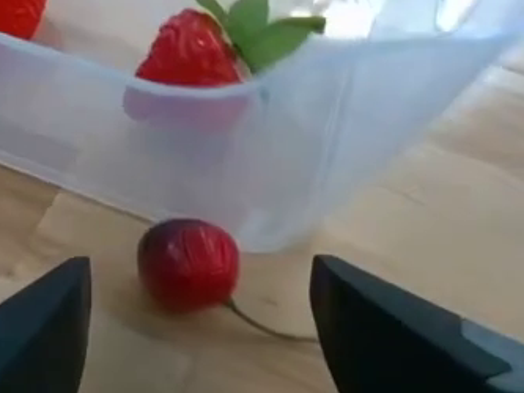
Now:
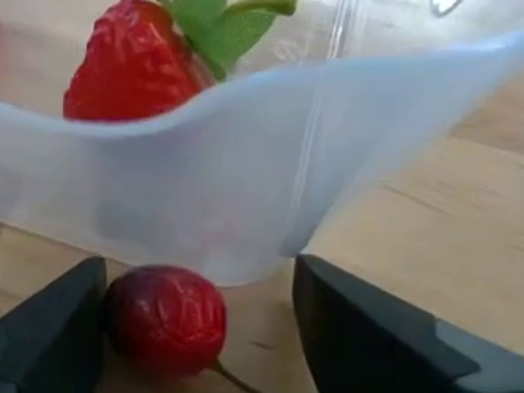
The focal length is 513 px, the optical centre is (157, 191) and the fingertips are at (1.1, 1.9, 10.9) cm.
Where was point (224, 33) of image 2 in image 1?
[266, 43]
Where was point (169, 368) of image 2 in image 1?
[189, 300]
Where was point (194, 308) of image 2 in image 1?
[215, 251]
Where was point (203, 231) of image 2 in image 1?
[234, 203]
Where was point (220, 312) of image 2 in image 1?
[236, 258]
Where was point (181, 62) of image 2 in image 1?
[230, 63]
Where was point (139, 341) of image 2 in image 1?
[164, 277]
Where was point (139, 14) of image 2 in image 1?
[198, 23]
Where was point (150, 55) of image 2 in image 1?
[206, 55]
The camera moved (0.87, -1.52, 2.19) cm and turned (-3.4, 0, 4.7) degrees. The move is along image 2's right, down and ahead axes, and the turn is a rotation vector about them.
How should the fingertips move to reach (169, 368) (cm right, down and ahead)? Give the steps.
In image 1: (189, 300)
Lens distortion: small
Corrected for the turn = (189, 300) rotated by (3.4, 0, -4.7) degrees = (196, 266)
Parallax in y = 266 − 368 = -102 px
Pixels from centre = 266 − 191 = 75 px
Depth = (focal length × move down − pixels from centre × move ahead) / parallax = (513 × (-1.52) − 75 × 2.19) / (-102) = (-779.76 − 164.25) / (-102) = -944.01 / (-102) = 9.3 cm
Right of the camera = (x − centre x) × depth / focal length = (169 − 157) × 9.3 / 513 = 0.2 cm
Down from the camera = (y − centre y) × depth / focal length = (368 − 191) × 9.3 / 513 = 3.2 cm
Offset = (right, down, depth) − fingertips = (0.2, 3.2, 9.3) − (1.1, 1.9, 10.9) = (-0.9, 1.3, -1.6) cm
Would the fingertips close on that exact spot? yes
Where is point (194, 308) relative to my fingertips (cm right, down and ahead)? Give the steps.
In image 1: (215, 251)
Lens distortion: small
Corrected for the turn = (215, 251) rotated by (3.4, 0, -4.7) degrees = (218, 215)
Parallax in y = 215 − 308 = -93 px
Pixels from centre = 215 − 191 = 24 px
Depth = (focal length × move down − pixels from centre × move ahead) / parallax = (513 × (-1.52) − 24 × 2.19) / (-93) = (-779.76 − 52.56) / (-93) = -832.32 / (-93) = 8.9 cm
Right of the camera = (x − centre x) × depth / focal length = (194 − 157) × 8.9 / 513 = 0.6 cm
Down from the camera = (y − centre y) × depth / focal length = (308 − 191) × 8.9 / 513 = 2.0 cm
Offset = (right, down, depth) − fingertips = (0.6, 2.0, 8.9) − (1.1, 1.9, 10.9) = (-0.5, 0.1, -2.0) cm
Would the fingertips close on that exact spot? yes
